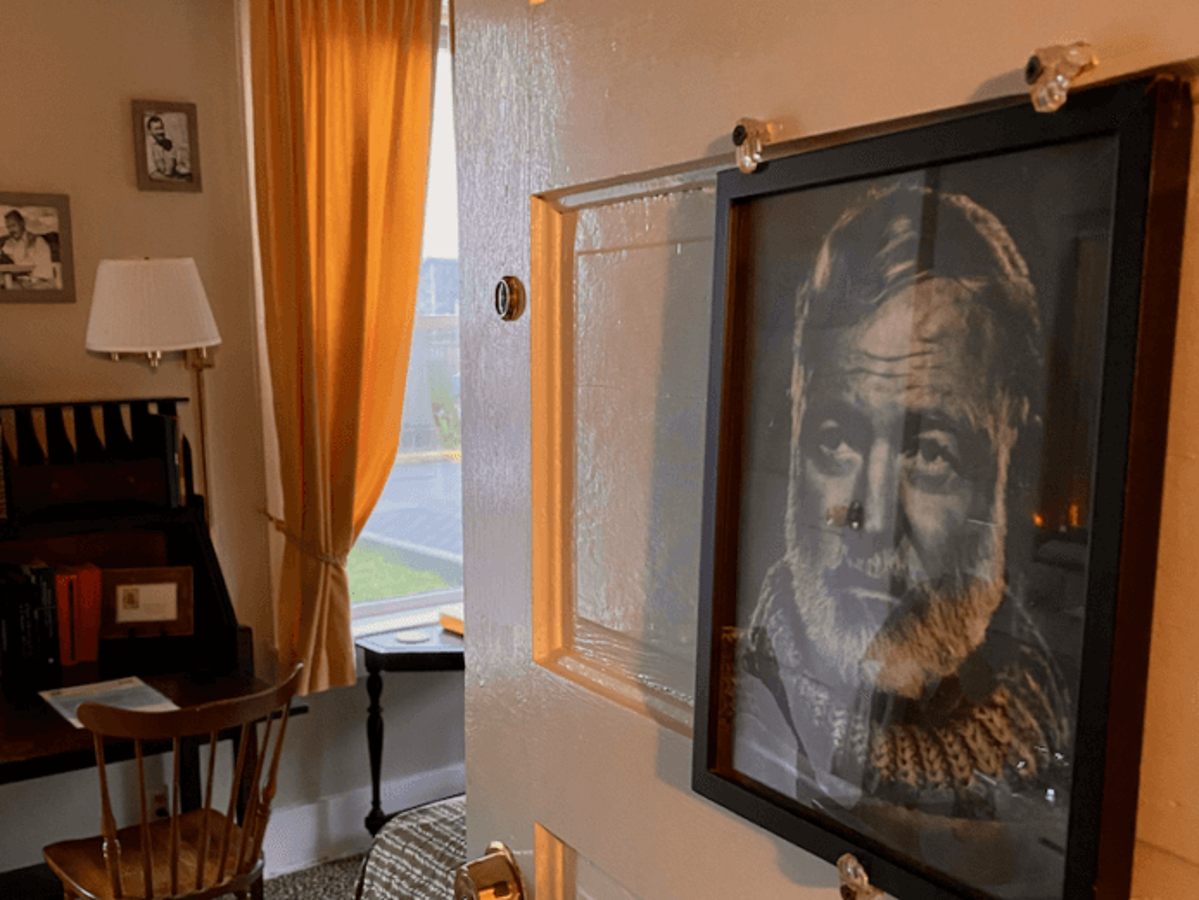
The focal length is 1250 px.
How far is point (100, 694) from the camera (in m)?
2.94
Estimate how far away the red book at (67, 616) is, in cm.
313.5
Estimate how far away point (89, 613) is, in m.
3.17
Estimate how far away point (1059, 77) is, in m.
0.38
